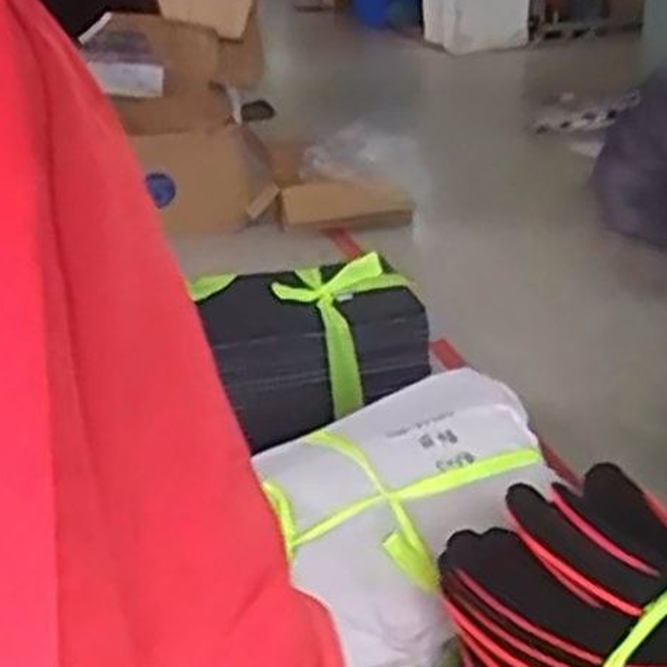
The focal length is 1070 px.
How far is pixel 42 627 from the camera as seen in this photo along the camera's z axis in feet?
0.519

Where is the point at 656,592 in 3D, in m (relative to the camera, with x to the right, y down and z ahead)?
(0.314, 0.252, 1.014)

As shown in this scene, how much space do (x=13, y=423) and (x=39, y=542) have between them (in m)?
0.018

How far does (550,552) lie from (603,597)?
0.222ft

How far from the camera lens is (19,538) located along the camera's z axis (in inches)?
6.26

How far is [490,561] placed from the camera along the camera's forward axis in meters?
1.032

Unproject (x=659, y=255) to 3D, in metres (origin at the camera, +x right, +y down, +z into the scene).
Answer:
(0.803, -0.193, 2.593)

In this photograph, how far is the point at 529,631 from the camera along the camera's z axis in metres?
0.983

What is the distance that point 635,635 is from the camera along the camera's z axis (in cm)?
96.9

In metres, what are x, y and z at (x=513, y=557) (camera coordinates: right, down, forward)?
(0.177, 0.220, 1.034)

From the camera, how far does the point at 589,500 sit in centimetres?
110.6

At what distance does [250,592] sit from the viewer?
22.2 centimetres

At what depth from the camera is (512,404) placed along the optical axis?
138.0 centimetres

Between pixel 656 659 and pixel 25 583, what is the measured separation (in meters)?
0.885

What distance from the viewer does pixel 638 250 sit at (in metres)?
2.689
